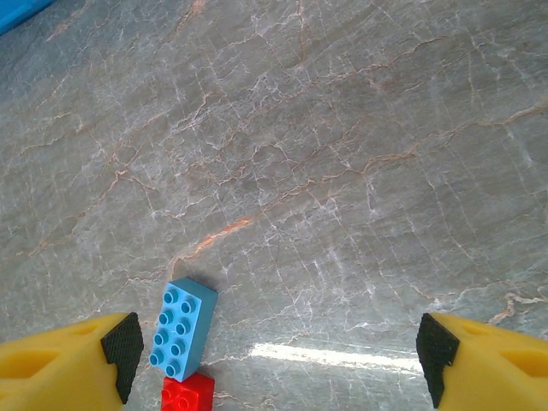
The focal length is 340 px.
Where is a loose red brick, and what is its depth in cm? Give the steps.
Pixel: (189, 396)
Edge pixels: (161, 391), (213, 391)
Apparent size = 213 - 161 = 52 px
True size ~ 3.6 cm
Depth = focal length * true size / apparent size = 340 * 3.6 / 52 = 23.5 cm
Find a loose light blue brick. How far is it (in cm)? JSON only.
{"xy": [181, 330], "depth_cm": 23.0}
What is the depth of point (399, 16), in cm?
18.8
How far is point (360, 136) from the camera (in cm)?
19.8
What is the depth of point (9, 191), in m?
0.35
